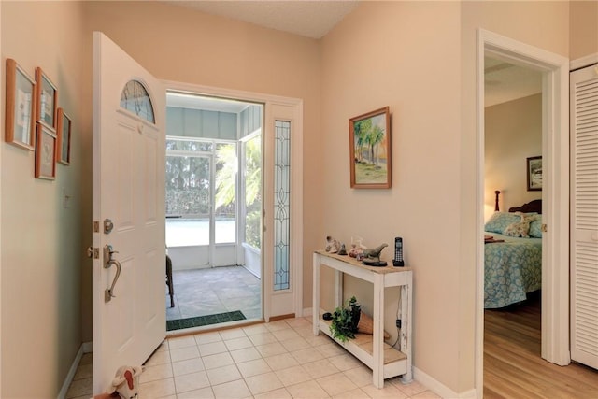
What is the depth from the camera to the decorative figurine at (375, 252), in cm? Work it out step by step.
Edges: (363, 255), (388, 245)
True size across the view: about 19.9 cm
Size in pixels = sqrt((388 - 363)^2 + (255 - 245)^2) = 27 px
Focal length: about 330 px
Distance from the camera = focal length * true size / size in pixels = 330 * 19.9 / 27 = 243.2 cm
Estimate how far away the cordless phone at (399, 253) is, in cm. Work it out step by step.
Edges: (398, 236), (398, 267)
True size across the view: about 21.1 cm
Size in pixels = 267 - 236 = 31 px
Distance from the camera = focal length * true size / size in pixels = 330 * 21.1 / 31 = 224.6 cm
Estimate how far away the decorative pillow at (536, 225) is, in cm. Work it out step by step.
Edges: (538, 214), (537, 238)
True size across the view: about 30.7 cm
Size in pixels = sqrt((538 - 537)^2 + (238 - 214)^2) = 24 px
Distance from the camera = focal length * true size / size in pixels = 330 * 30.7 / 24 = 422.1 cm
